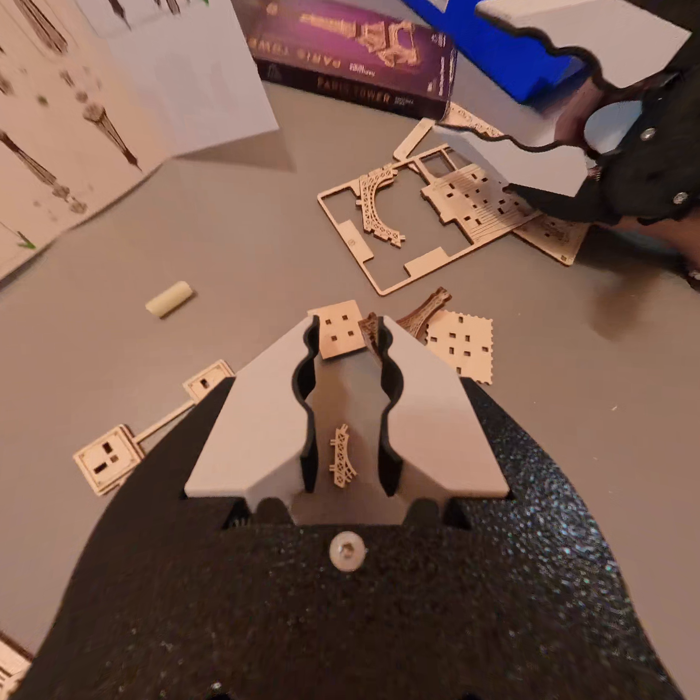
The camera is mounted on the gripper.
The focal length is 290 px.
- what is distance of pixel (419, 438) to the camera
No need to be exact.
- 0.07 m.
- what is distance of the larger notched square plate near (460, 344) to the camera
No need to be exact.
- 0.20 m.
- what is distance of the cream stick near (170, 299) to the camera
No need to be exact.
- 0.17 m.
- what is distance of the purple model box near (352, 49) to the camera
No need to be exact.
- 0.24 m.
